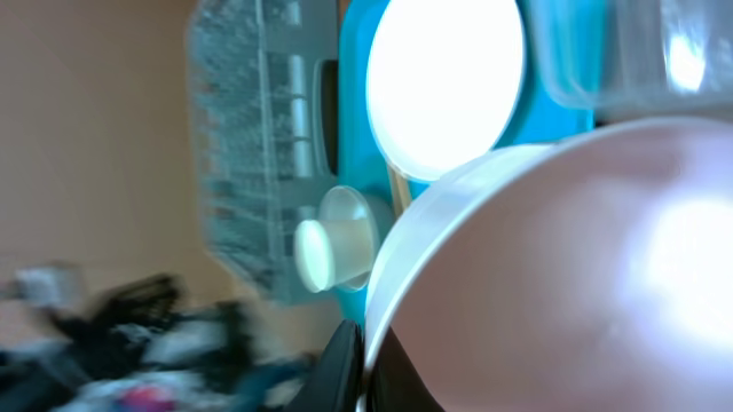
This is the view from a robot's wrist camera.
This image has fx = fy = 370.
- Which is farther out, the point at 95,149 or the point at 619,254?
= point at 95,149
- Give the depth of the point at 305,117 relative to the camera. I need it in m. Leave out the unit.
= 0.474
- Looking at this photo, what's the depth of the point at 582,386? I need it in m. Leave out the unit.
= 0.128
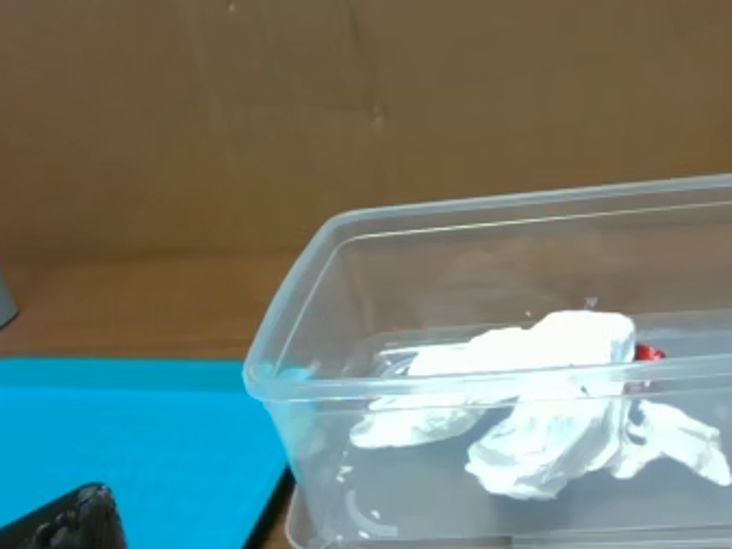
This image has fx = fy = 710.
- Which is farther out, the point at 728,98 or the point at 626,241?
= point at 728,98
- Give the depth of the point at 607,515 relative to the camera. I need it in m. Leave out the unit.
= 0.300
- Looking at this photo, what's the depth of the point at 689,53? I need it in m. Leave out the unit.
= 0.519
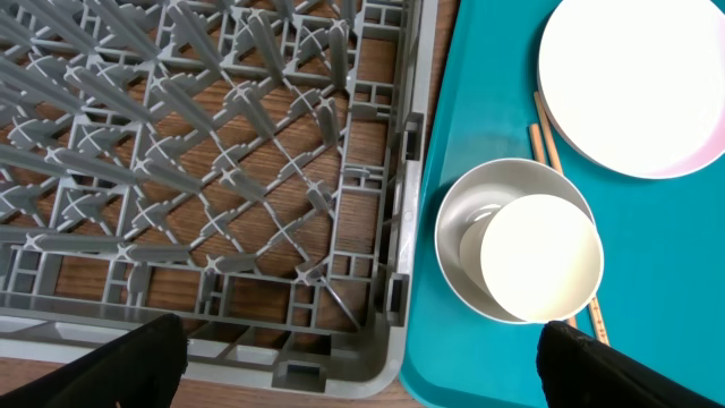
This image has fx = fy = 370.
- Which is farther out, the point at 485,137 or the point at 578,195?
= point at 485,137
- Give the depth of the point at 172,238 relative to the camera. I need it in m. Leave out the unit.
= 0.292
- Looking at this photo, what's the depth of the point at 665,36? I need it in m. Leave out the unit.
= 0.331
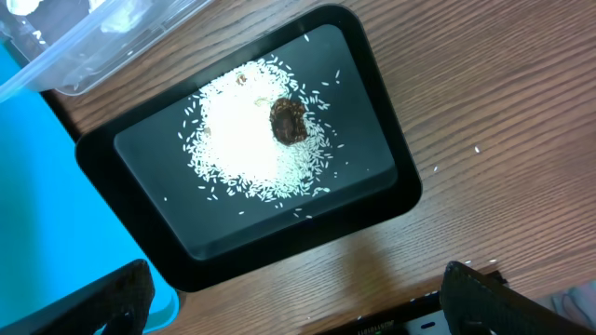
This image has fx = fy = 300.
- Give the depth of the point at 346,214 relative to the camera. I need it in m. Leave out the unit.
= 0.312
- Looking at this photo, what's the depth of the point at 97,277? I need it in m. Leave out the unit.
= 0.364
